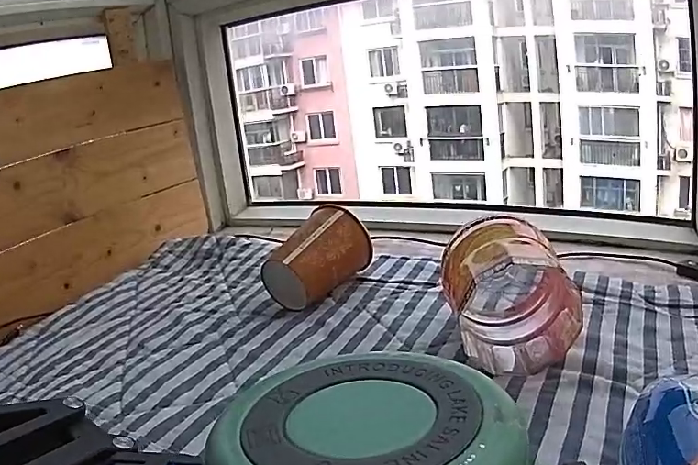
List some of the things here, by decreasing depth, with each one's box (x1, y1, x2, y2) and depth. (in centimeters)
brown paper cup: [260, 205, 373, 311], 49.0 cm
clear pink jar: [441, 216, 582, 374], 33.9 cm

